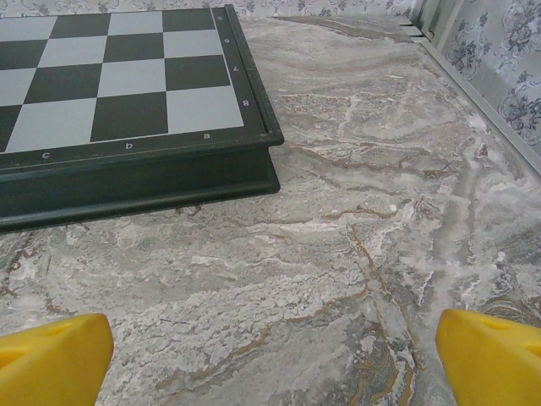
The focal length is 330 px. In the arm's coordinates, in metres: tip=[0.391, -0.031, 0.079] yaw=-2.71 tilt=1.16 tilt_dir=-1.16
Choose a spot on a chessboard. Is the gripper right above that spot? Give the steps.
Chessboard: pixel (145, 101)
Where the gripper would land: (270, 382)
Offset right in the image: about -0.072 m
Offset up in the image: about 0.136 m
Image right, in the arm's axes = (cos(yaw), sin(yaw)) = (cos(-2.71), sin(-2.71)) = (-0.908, -0.418)
Image up, in the arm's axes = (-sin(yaw), cos(yaw)) = (0.418, -0.908)
Move = offset right * image right + offset up * image up = -0.072 * (-0.908, -0.418) + 0.136 * (0.418, -0.908) = (0.122, -0.093) m
New position = tip + move = (0.391, -0.031) + (0.122, -0.093) = (0.513, -0.124) m
Distance to move = sqrt(0.122^2 + (-0.093)^2) = 0.153 m
Lined up (within 0.02 m)? 0.153 >= 0.02, so no
